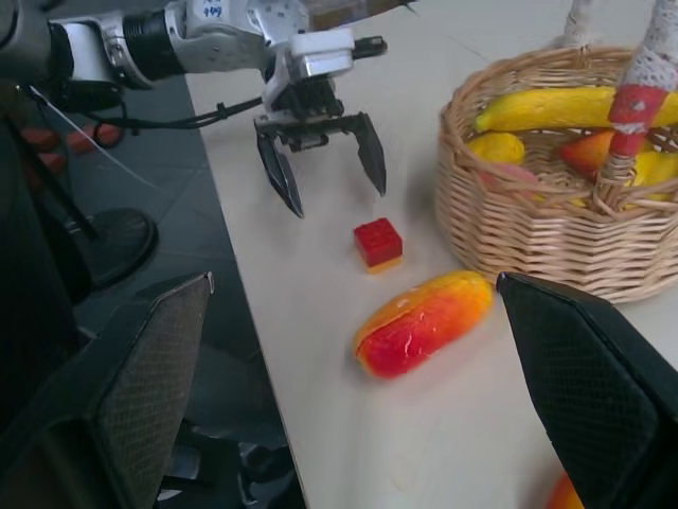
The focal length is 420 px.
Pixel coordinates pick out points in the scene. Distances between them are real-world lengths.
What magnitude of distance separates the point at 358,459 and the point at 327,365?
65 mm

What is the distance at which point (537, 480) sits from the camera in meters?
0.226

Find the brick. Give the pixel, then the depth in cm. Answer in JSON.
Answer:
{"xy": [378, 245], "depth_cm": 32.6}

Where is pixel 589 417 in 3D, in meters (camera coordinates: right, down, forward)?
(0.042, 0.027, 0.067)

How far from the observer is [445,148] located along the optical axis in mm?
299

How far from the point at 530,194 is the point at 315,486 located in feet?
0.708

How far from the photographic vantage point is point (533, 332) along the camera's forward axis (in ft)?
0.285

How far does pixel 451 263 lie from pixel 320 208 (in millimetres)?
133

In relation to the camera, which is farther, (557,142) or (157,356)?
(557,142)

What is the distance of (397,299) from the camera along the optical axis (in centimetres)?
27.6

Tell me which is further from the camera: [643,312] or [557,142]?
[557,142]

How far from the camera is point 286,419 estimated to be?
275 millimetres

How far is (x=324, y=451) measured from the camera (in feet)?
0.845

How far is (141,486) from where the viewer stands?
64 millimetres

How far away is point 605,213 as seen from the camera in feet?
0.773

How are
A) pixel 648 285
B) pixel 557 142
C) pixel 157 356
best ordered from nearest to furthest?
pixel 157 356 < pixel 648 285 < pixel 557 142

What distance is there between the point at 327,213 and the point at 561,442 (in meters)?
0.325

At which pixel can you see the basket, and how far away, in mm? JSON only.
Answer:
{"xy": [550, 239], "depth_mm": 258}

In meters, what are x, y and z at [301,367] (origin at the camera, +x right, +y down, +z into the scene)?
(-0.022, 0.080, 0.294)
